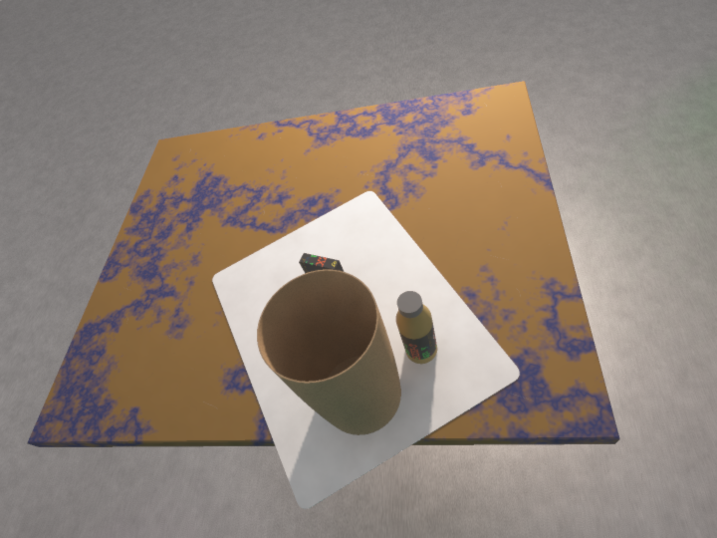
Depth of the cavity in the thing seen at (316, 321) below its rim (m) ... 0.210 m
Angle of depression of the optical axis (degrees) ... 53 deg
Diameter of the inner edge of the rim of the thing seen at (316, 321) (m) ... 0.123 m
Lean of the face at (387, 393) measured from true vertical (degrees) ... 2 deg
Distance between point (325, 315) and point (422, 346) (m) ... 0.133 m
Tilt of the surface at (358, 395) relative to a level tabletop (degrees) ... 89 deg
